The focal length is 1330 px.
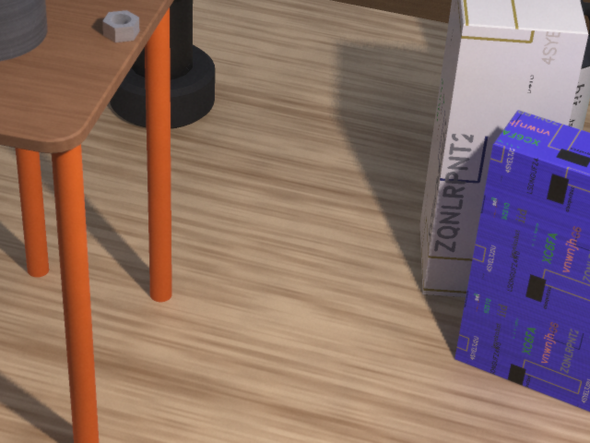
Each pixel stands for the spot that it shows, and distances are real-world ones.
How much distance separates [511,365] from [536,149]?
0.15 metres

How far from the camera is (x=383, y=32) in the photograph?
1125mm

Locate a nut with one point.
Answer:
(121, 26)

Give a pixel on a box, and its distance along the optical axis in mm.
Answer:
[564,258], 738 mm

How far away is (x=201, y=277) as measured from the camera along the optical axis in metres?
0.87

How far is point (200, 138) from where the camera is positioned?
0.99 meters

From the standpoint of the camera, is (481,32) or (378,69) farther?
(378,69)

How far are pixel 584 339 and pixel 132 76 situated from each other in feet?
1.33

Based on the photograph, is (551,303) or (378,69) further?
(378,69)

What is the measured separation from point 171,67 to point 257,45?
13.5 cm

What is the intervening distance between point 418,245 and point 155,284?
186 mm

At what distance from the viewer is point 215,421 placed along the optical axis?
772mm

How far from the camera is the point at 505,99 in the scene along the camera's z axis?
0.77m

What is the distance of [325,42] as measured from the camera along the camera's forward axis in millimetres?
1107

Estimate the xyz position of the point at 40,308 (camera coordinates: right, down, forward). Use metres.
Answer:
(-0.160, 0.055, 0.839)

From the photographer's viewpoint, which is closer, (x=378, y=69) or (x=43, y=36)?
(x=43, y=36)

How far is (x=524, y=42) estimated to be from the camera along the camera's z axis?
29.35 inches

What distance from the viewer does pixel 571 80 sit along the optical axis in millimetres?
759

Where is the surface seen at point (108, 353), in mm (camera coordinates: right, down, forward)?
(-114, 80, 811)
